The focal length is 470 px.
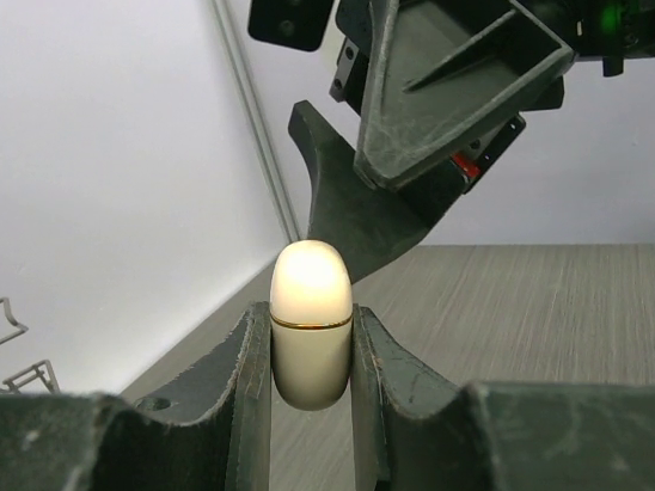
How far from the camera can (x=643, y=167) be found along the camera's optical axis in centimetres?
69.0

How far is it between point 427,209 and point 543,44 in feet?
0.309

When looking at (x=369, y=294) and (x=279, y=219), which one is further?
(x=279, y=219)

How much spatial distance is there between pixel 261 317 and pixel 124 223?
69.5 centimetres

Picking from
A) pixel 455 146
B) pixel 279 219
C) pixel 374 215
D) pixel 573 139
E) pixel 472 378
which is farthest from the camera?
pixel 279 219

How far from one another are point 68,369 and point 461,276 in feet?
1.987

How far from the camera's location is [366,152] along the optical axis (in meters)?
0.131

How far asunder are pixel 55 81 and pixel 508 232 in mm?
750

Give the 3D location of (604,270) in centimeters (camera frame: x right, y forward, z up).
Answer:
(38.6, 65.1, -3.5)

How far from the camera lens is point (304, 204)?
103.5 centimetres

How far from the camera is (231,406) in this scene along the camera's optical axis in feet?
0.236

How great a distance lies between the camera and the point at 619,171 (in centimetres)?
70.6

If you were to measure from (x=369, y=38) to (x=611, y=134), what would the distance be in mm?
624

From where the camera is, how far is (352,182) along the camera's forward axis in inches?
9.31

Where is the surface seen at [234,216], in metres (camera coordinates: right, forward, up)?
(-0.187, 0.951, 0.058)

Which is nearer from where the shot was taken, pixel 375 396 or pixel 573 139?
pixel 375 396

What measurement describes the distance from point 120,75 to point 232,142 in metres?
0.253

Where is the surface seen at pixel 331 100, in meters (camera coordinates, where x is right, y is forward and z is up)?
(0.008, 0.885, 0.270)

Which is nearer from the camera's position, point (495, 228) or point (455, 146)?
point (455, 146)

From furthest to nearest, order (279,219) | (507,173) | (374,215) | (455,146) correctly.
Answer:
(279,219) > (507,173) > (374,215) > (455,146)

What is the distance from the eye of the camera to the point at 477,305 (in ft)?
2.150

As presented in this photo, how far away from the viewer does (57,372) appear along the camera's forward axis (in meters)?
0.657

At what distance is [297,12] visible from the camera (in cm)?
24.6
